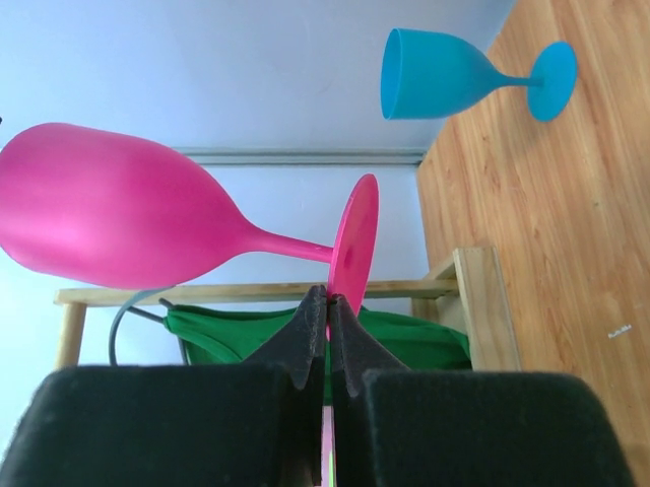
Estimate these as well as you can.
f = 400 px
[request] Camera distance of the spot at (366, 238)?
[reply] About 17.7 centimeters.
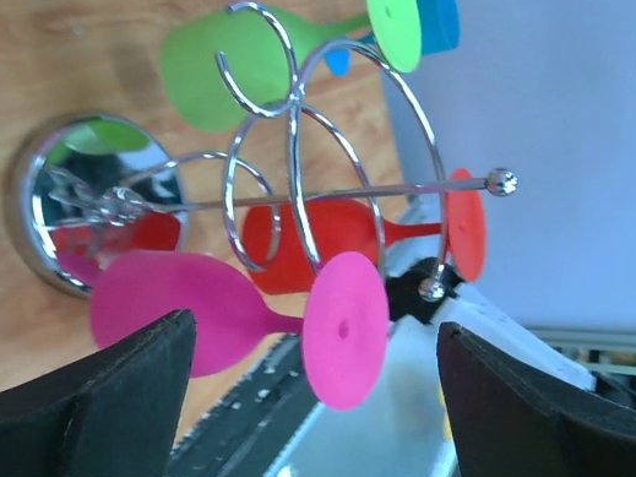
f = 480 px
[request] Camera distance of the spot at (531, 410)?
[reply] About 7.9 centimeters.
